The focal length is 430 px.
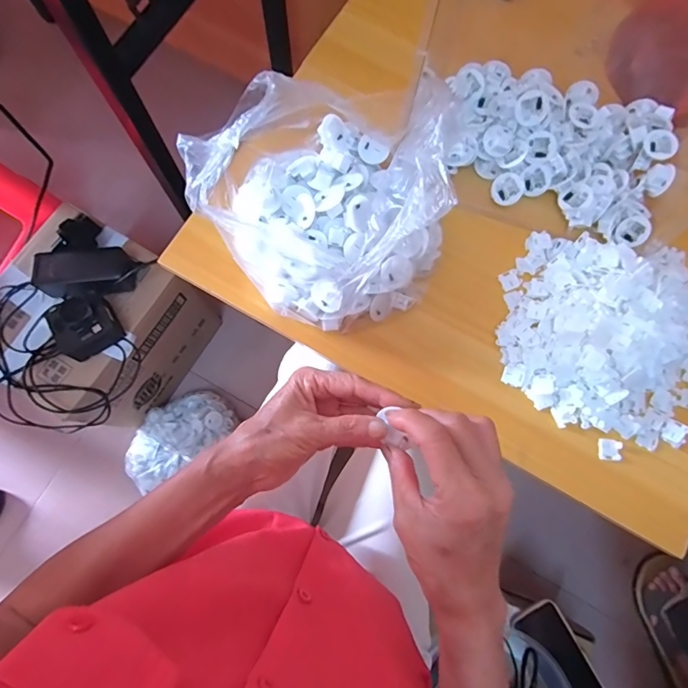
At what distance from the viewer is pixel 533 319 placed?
1.459 ft

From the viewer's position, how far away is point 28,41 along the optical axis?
1.181 metres

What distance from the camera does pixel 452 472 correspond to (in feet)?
0.778

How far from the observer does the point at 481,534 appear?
235 mm

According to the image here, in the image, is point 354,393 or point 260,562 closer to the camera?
point 354,393

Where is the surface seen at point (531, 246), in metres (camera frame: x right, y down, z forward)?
(0.205, -0.106, 0.473)

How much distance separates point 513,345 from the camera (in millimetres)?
443

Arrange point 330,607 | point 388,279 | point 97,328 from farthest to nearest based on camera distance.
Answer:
point 97,328, point 388,279, point 330,607

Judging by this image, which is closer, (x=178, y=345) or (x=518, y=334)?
(x=518, y=334)

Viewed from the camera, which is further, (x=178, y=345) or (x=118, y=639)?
(x=178, y=345)

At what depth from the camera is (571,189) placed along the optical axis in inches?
18.43

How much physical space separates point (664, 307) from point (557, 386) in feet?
0.439

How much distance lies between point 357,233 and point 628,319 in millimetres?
280

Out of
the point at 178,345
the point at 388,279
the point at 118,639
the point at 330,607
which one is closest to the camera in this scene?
the point at 118,639

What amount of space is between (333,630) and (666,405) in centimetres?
38.4

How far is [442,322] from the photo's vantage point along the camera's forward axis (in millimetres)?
450

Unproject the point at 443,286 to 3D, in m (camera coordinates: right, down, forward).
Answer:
(0.106, -0.061, 0.461)

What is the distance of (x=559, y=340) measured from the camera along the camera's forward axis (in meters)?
0.429

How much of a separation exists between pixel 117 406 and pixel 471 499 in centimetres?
68.5

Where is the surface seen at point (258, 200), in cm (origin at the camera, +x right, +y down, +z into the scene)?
(-8.3, -14.0, 41.9)

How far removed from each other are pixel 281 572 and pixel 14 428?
1025 mm

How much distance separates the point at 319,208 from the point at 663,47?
43.7 centimetres

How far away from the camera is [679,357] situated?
0.445 meters
